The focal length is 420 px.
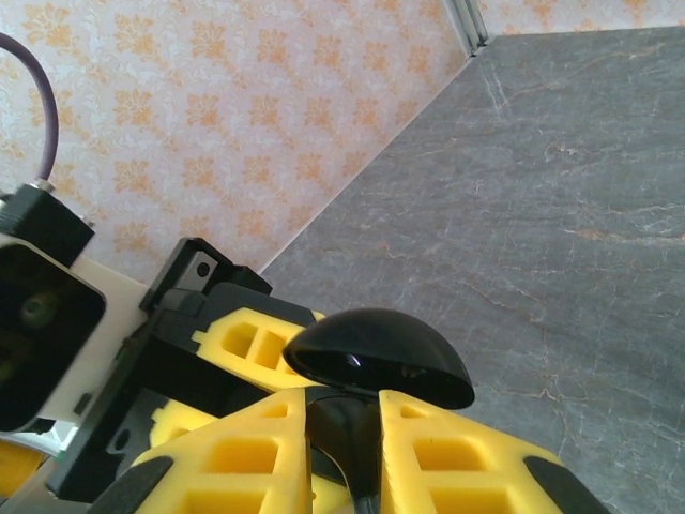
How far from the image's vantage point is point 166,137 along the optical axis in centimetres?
60.9

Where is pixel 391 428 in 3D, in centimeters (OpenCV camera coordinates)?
(0.8, 3.1, 7.3)

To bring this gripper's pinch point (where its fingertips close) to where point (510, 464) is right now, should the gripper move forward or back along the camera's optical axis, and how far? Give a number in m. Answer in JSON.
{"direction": "back", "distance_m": 0.032}

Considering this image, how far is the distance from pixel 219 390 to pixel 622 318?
0.33 m

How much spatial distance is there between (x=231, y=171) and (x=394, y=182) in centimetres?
26.3

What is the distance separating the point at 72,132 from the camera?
55.1 centimetres

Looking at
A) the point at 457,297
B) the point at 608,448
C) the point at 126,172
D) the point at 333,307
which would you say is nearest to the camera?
the point at 608,448

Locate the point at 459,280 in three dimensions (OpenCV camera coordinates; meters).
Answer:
(0.121, 0.028, 0.449)

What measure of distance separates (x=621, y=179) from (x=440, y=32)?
1.632ft

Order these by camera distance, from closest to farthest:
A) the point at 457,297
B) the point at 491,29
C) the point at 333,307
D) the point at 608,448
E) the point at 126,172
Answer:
the point at 608,448
the point at 457,297
the point at 333,307
the point at 126,172
the point at 491,29

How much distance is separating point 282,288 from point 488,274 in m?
0.30

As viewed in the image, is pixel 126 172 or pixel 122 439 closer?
pixel 122 439

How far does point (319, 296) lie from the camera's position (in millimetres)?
561

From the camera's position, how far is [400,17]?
2.362 ft

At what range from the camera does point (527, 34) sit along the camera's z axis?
26.77 inches

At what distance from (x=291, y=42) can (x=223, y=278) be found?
582mm

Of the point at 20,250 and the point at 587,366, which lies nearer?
the point at 20,250

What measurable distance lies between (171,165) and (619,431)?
622 millimetres

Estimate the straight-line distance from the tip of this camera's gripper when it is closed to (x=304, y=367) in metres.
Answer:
0.02

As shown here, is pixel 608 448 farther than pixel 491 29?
No

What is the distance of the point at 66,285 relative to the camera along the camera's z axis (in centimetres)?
11.1

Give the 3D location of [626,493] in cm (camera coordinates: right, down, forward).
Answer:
(18.2, 15.6, 27.0)

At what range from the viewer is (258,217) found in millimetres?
729

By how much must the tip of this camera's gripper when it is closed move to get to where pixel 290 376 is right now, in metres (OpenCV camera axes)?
(-0.017, 0.000, 0.027)

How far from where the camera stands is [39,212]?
0.367 ft

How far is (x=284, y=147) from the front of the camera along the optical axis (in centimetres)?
70.4

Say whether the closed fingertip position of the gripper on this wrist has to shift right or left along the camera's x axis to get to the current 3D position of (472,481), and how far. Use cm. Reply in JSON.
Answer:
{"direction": "right", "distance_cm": 1.7}
